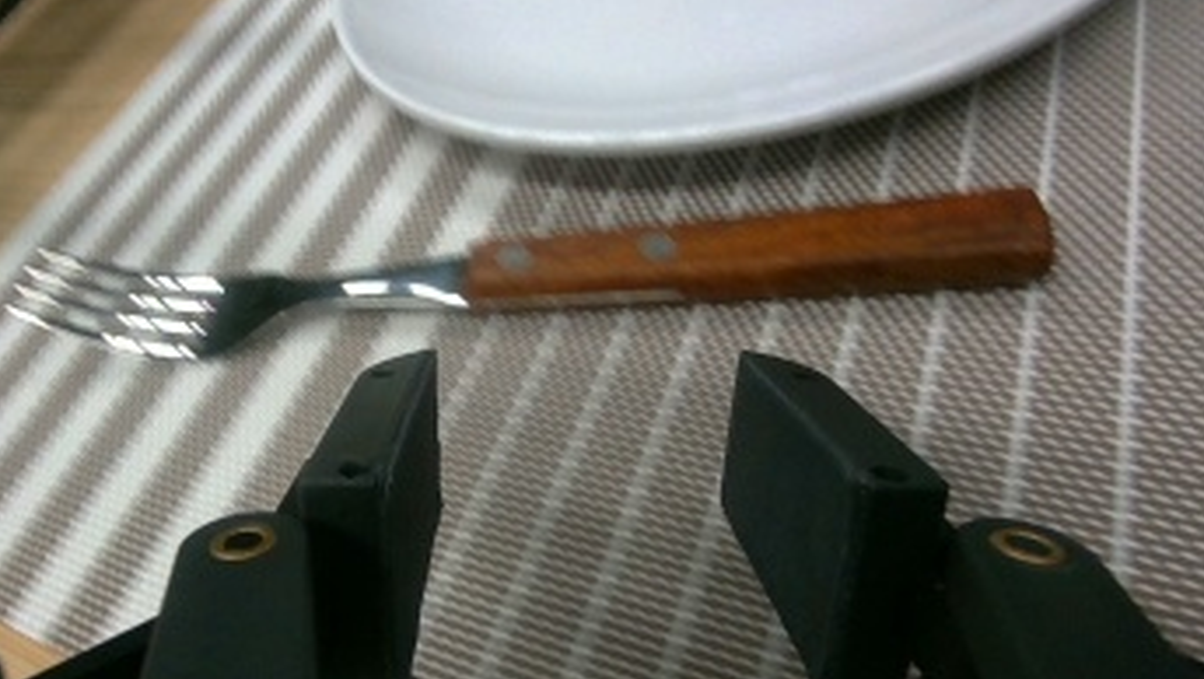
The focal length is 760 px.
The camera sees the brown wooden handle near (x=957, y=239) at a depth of 4.7 in.
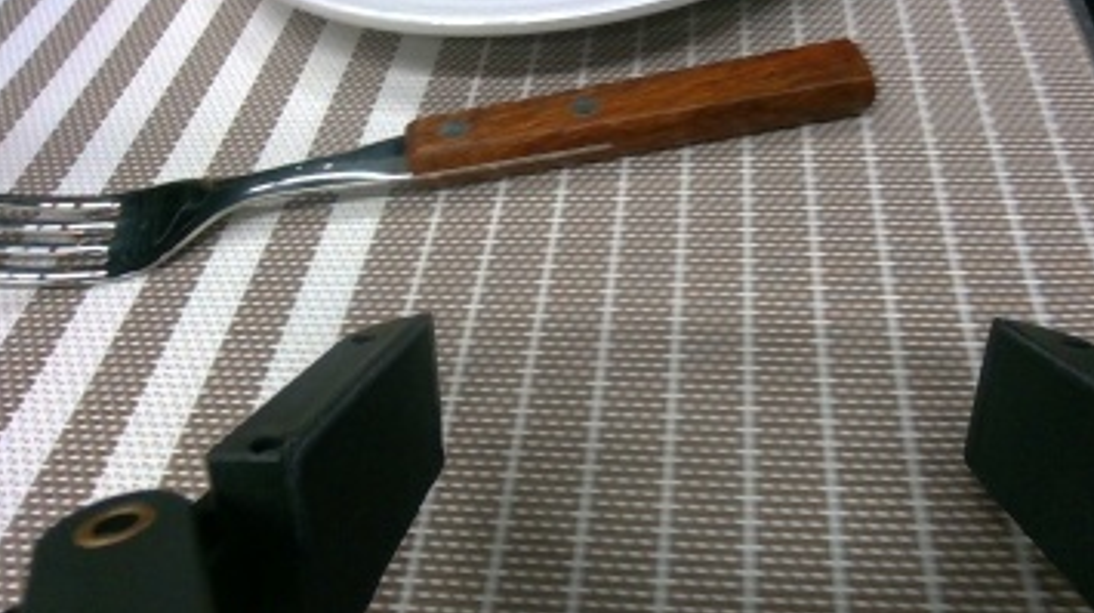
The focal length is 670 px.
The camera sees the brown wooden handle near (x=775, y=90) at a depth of 5.4 in.
